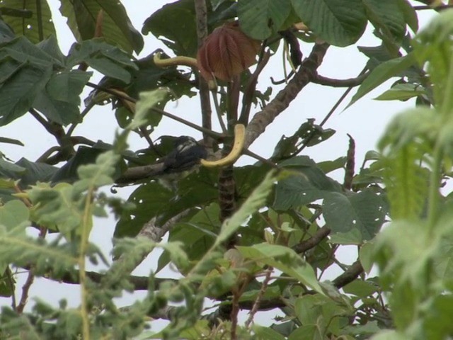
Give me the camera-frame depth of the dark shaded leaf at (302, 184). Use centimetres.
Around 197.2 centimetres

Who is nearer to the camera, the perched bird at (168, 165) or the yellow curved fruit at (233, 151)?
The yellow curved fruit

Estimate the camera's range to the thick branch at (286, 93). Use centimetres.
Around 228.4 centimetres

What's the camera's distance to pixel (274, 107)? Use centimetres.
Around 224.4 centimetres

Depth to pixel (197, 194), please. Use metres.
Around 2.182 metres

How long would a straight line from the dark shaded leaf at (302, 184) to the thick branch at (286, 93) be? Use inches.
Around 14.1 inches

